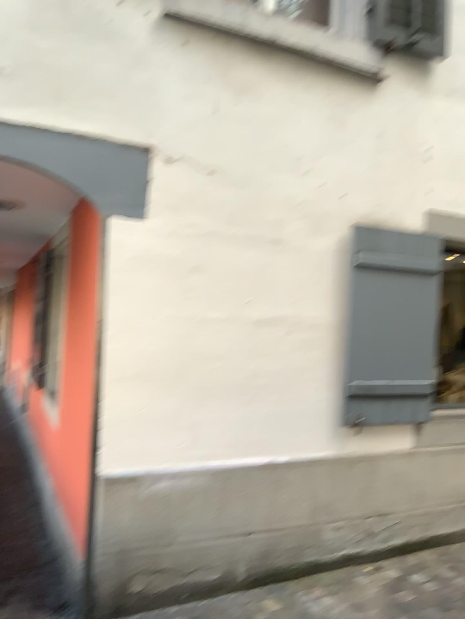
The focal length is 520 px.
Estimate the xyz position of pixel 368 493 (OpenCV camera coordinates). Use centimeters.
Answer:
(84, 115, 321)

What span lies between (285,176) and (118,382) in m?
1.49

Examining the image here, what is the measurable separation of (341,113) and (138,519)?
8.47 ft

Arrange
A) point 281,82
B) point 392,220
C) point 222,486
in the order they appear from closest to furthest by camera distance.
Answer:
1. point 222,486
2. point 281,82
3. point 392,220

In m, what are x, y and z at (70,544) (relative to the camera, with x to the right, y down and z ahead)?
(-0.93, 1.35, 2.94)

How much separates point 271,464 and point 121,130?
1968 mm

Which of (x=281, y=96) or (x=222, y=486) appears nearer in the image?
(x=222, y=486)

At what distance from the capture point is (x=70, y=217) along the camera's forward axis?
3.16m

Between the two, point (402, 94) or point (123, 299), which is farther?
point (402, 94)

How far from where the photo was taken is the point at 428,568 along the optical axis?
10.3 ft

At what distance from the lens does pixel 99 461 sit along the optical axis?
2.52 m

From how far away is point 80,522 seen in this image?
2510 millimetres

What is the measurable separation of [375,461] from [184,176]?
2081 mm

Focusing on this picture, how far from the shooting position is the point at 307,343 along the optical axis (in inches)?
120

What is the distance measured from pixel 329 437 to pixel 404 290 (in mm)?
1043

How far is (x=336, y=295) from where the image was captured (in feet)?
10.3

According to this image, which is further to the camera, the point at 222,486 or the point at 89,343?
the point at 222,486

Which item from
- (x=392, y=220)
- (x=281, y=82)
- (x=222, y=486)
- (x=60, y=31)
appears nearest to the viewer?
(x=60, y=31)

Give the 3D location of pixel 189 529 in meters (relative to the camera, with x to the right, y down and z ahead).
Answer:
(-0.23, 1.16, 2.69)

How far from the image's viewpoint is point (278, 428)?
2971 millimetres

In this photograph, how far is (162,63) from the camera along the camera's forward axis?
268 centimetres

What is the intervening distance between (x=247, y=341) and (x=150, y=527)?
3.56 feet

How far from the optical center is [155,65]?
2.66 m
